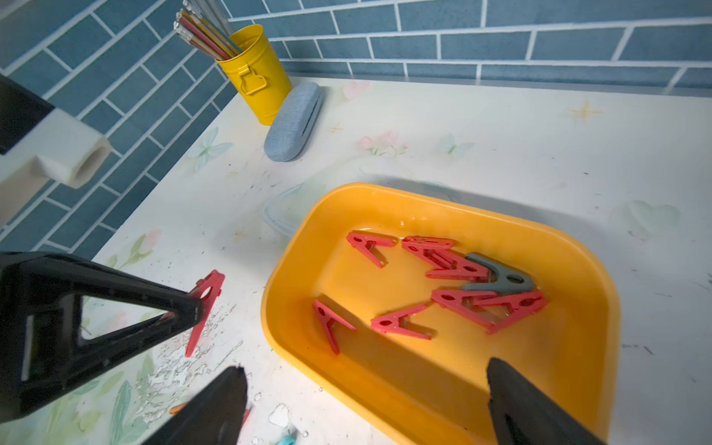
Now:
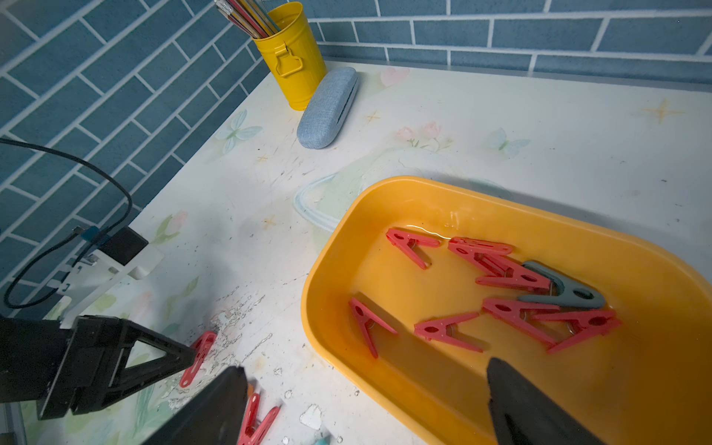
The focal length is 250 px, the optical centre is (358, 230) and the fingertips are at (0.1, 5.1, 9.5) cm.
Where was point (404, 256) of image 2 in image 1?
[363, 257]
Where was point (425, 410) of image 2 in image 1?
[380, 398]
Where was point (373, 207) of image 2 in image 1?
[331, 213]
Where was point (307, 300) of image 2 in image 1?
[267, 304]
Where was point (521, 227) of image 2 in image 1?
[461, 223]
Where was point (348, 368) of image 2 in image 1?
[308, 367]
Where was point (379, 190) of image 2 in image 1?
[335, 197]
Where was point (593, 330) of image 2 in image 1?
[523, 310]
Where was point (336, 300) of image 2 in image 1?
[299, 303]
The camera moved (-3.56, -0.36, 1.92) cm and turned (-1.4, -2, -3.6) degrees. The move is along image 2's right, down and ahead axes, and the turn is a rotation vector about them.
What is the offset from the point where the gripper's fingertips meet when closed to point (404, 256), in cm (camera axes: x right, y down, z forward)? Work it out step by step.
Same point in image 1: (363, 257)
Lens distortion: small
Without the rotation = (363, 257) rotated by (1.4, 2, 3.6) degrees = (370, 251)
Disparity in x = 370 - 404 = -34 px
Pixels from centre = 370 - 358 = 12 px
Depth = (focal length × move right - pixels from centre × move ahead) / disparity = (250 × (-3.56) - 12 × 1.92) / (-34) = (-890 - 23.04) / (-34) = -913.04 / (-34) = 26.9 cm
Right of the camera ≈ 4.9 cm
Down from the camera ≈ 2.6 cm
From the fingertips = (right, down, depth) - fingertips = (4.9, 2.6, 26.9) - (0.1, 5.1, 9.5) = (4.8, -2.5, 17.4) cm
Between the fingers? no
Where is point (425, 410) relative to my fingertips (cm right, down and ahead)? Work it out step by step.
Same point in image 1: (380, 398)
Lens distortion: small
Without the rotation = (380, 398) rotated by (1.4, 2, 3.6) degrees = (378, 391)
Disparity in x = 378 - 425 = -47 px
Pixels from centre = 378 - 358 = 20 px
Depth = (focal length × move right - pixels from centre × move ahead) / disparity = (250 × (-3.56) - 20 × 1.92) / (-47) = (-890 - 38.4) / (-47) = -928.4 / (-47) = 19.8 cm
Right of the camera ≈ 5.3 cm
Down from the camera ≈ 13.3 cm
From the fingertips = (right, down, depth) - fingertips = (5.3, 13.3, 19.8) - (0.1, 5.1, 9.5) = (5.2, 8.2, 10.3) cm
Between the fingers? no
